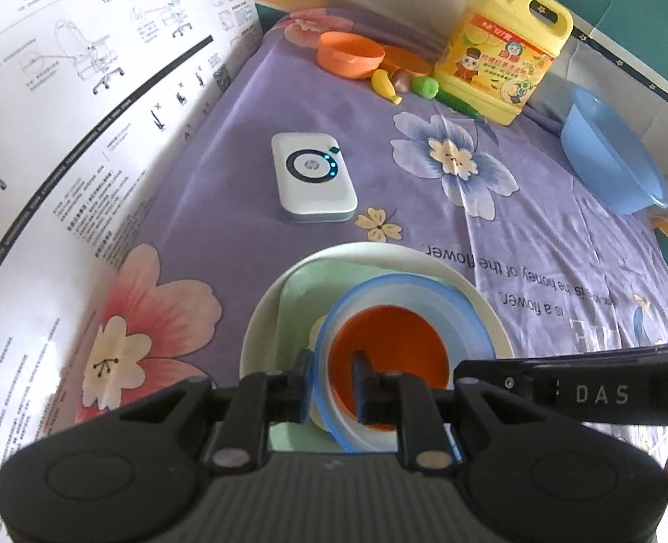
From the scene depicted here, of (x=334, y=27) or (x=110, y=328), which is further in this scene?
(x=334, y=27)

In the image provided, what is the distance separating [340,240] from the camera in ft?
0.866

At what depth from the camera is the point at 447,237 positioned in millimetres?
298

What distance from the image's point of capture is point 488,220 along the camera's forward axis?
326 millimetres

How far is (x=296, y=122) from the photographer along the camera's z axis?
12.93 inches

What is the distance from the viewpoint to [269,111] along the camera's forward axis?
0.327 m

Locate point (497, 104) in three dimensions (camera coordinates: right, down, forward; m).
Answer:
(0.244, -0.249, 0.432)

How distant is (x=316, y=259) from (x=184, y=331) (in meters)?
0.100

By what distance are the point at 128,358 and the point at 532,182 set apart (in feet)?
1.587

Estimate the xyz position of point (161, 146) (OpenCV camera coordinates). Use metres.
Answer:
(-0.162, -0.119, 0.283)

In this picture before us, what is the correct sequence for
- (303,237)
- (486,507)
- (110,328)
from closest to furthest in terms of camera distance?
1. (486,507)
2. (110,328)
3. (303,237)

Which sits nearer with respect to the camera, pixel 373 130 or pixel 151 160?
pixel 151 160

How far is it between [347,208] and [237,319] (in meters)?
0.118

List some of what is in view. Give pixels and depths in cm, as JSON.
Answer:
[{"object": "blue-rimmed bowl", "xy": [403, 297], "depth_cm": 18.6}, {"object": "orange bowl", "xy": [389, 348], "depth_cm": 17.3}]

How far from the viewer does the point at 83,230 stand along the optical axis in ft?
0.683

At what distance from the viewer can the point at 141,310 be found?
0.677 feet

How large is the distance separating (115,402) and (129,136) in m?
0.217

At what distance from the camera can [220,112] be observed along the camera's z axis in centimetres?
31.8
